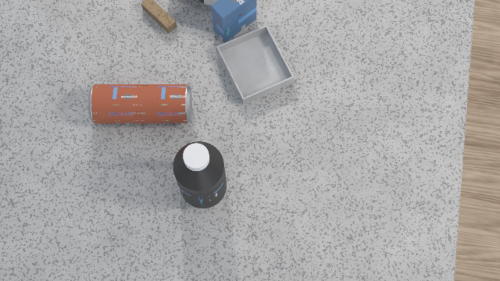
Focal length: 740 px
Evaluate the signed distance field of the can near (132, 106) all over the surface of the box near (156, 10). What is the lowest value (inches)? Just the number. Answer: 4
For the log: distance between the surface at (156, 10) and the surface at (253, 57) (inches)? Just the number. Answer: 6
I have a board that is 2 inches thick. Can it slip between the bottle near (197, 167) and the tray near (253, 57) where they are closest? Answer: yes
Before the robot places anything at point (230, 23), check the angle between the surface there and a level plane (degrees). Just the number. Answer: 90
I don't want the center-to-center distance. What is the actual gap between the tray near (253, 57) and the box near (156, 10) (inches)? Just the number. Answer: 3
